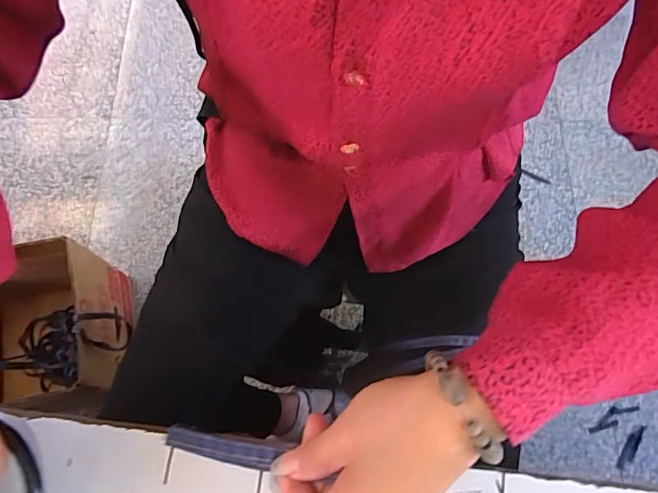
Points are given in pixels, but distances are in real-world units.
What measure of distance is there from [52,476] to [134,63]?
4.174 ft

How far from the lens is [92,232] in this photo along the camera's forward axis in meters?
1.174

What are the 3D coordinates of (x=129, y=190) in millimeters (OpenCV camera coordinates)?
(-504, -141, 1206)

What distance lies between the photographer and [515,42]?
217 mm

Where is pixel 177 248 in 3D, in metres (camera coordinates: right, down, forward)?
(-0.185, 0.002, 0.580)

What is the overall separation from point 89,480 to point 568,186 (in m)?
1.223

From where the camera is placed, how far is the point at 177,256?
577 millimetres

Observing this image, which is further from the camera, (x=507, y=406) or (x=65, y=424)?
(x=65, y=424)

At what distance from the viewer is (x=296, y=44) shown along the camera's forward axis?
25.2cm

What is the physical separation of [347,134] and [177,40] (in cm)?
120.1

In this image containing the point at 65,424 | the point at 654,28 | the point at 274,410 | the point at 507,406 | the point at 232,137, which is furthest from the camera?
the point at 274,410

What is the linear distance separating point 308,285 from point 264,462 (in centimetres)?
33.9

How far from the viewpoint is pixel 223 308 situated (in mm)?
567

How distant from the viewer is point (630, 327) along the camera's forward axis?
0.217 meters

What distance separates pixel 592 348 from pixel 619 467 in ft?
3.319

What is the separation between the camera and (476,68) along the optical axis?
0.232 m

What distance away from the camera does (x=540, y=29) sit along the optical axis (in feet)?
0.684

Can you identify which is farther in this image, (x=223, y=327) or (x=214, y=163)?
(x=223, y=327)

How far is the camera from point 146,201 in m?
1.186

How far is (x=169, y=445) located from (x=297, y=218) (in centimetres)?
26.9

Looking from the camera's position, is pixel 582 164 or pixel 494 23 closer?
pixel 494 23

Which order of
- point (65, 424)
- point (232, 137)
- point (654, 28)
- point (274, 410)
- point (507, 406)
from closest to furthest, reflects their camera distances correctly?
point (507, 406)
point (654, 28)
point (65, 424)
point (232, 137)
point (274, 410)

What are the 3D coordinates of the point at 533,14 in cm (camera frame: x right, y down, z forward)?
(8.8, -10.0, 20.4)
